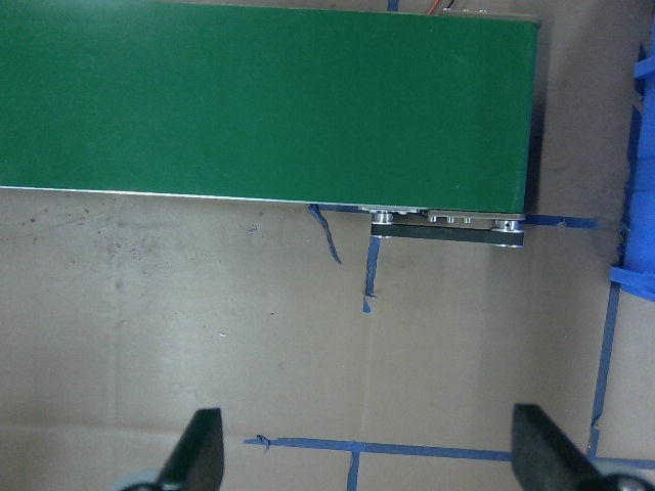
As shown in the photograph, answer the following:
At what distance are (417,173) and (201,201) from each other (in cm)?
20.7

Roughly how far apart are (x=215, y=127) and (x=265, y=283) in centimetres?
15.9

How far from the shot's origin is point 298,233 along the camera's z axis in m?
0.459

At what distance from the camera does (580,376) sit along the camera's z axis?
0.472 meters

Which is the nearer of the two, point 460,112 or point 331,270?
point 460,112

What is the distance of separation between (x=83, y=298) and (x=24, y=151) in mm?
153

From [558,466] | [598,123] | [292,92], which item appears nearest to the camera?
[558,466]

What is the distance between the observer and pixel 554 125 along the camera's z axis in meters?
0.448

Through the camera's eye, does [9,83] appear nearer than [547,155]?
Yes

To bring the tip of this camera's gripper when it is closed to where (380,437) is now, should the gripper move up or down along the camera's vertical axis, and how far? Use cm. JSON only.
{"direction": "down", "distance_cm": 13.5}

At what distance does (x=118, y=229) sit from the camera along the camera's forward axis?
0.459 meters

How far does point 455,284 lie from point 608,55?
0.841 feet

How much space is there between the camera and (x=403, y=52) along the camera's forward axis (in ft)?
1.225

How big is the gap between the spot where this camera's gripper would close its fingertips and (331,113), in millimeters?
273

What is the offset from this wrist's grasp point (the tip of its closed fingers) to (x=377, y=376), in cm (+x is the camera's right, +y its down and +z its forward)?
(3.5, 7.3, 31.2)

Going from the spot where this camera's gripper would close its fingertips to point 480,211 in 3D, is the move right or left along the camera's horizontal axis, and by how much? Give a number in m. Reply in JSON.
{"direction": "right", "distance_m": 0.109}

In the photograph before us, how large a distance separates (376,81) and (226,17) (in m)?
0.126

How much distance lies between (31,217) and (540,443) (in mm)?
485

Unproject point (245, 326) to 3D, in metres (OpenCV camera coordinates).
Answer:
(-0.083, 0.080, 0.468)

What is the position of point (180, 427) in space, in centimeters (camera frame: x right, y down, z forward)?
(-15.0, 18.3, 47.8)

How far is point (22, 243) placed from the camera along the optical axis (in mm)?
461

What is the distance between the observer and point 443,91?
0.377 meters

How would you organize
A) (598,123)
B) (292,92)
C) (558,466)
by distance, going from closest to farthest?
(558,466)
(292,92)
(598,123)

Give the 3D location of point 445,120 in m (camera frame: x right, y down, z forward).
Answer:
(0.092, -0.100, 0.379)

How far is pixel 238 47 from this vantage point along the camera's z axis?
1.225 feet

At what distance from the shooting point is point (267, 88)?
1.236 feet
